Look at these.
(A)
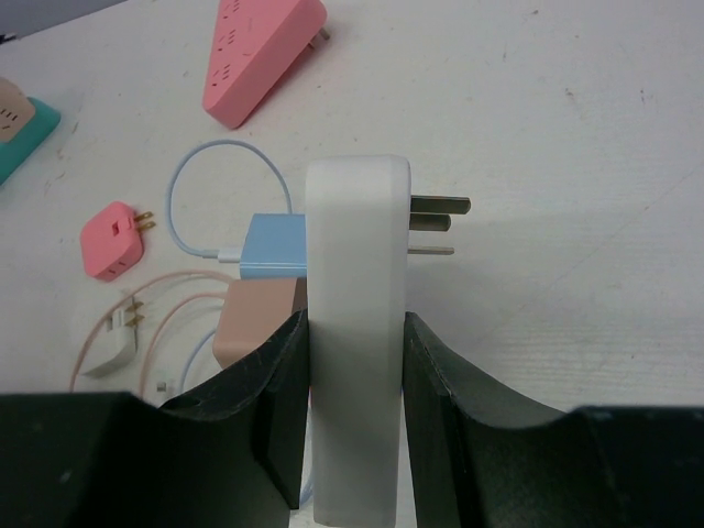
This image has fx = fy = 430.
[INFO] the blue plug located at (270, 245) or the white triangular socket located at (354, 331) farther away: the blue plug
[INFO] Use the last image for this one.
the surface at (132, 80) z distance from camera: 49.1cm
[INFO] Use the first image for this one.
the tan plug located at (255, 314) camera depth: 17.9cm
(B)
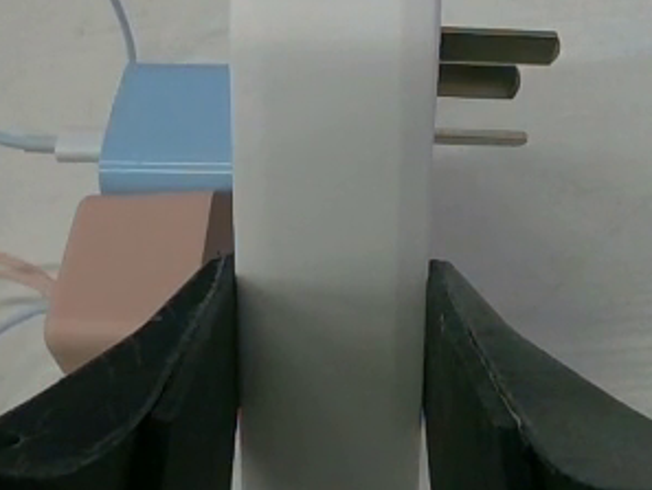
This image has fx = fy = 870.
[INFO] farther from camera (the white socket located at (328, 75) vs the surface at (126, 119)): the surface at (126, 119)
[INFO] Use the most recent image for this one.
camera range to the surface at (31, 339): 32.4cm
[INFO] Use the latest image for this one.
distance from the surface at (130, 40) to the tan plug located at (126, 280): 19.4cm
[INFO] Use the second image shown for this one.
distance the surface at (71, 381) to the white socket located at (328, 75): 5.4cm
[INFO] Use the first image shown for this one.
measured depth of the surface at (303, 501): 25.8cm
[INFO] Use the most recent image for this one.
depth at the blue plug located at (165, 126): 19.4cm
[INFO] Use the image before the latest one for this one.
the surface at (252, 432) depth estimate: 6.8cm
